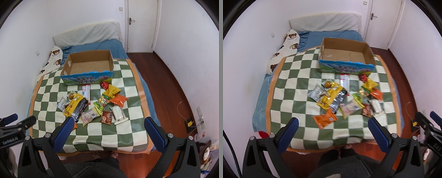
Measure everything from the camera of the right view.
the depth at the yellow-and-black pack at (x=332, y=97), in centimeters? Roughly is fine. about 45cm
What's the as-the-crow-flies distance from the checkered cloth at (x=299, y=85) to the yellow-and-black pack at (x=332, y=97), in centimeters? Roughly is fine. about 22cm
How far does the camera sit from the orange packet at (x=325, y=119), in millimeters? about 406mm
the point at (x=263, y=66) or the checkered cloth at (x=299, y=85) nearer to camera the checkered cloth at (x=299, y=85)
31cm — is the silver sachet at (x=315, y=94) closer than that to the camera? no
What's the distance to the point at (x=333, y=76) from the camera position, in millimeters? about 511mm
